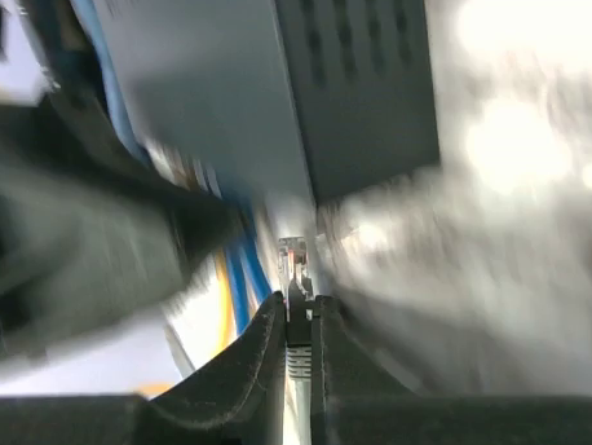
Please report the distance between the lens and the switch at (281, 70).
(A) 2.9 inches (B) 0.9 inches (C) 1.6 inches (D) 0.5 inches
-> (A)
Please report the distance between the lens and the surface at (199, 214).
(A) 3.2 inches (B) 6.0 inches
-> (B)
Please report the distance between the lens and the surface at (336, 159).
(A) 3.0 inches (B) 1.8 inches
-> (A)
Please report the distance between the lens and the surface at (244, 98).
(A) 17.2 inches (B) 3.5 inches (C) 6.0 inches (D) 10.1 inches
-> (B)
Please report the distance between the lens and the surface at (92, 272).
(A) 9.8 inches (B) 5.5 inches
-> (B)
